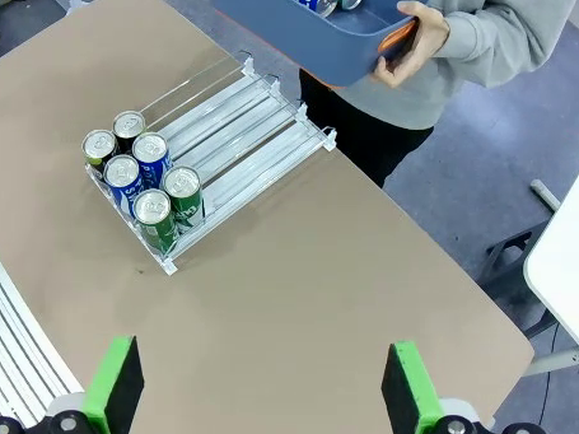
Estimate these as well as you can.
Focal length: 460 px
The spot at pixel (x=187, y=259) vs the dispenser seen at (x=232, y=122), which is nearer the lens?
spot at pixel (x=187, y=259)
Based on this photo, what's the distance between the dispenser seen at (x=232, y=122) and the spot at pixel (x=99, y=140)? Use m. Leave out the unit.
0.261
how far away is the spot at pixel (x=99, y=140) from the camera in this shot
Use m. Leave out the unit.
0.643
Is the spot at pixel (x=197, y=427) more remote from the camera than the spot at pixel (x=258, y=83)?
Nope.
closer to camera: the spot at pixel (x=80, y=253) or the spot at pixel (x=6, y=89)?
spot at pixel (x=80, y=253)
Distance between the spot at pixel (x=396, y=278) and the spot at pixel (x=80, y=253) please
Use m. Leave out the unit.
0.523
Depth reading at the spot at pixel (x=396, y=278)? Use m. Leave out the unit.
0.742
